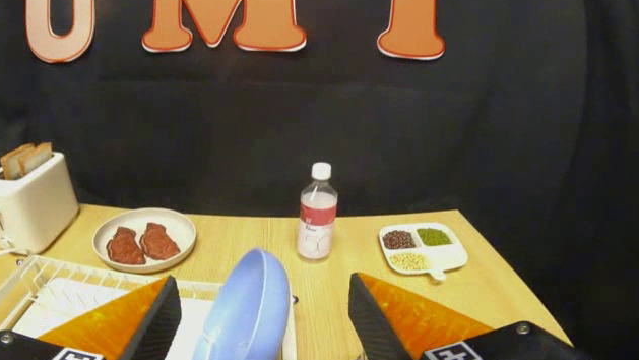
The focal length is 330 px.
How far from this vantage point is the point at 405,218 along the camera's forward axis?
72.8 cm

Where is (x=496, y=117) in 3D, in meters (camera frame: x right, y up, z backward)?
(0.437, 0.156, -0.717)

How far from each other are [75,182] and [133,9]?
550mm

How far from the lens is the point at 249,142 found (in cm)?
70.8

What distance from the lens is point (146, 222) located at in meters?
0.613

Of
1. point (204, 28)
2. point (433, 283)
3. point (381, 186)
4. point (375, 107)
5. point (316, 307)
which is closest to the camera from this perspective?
point (316, 307)

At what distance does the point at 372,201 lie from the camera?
2.610ft

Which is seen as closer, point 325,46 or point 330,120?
point 325,46

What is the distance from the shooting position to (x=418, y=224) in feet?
2.186

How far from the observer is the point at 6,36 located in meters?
0.506

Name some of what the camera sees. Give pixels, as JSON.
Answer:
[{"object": "plate", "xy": [241, 344]}]

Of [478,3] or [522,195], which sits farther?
[522,195]

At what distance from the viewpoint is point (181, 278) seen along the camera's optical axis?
1.592ft

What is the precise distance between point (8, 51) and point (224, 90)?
658 mm

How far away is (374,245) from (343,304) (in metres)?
0.182

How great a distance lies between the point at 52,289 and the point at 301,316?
390 millimetres

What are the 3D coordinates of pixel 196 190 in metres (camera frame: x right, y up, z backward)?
(-0.289, -0.033, -0.752)

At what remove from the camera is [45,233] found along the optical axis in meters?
0.460
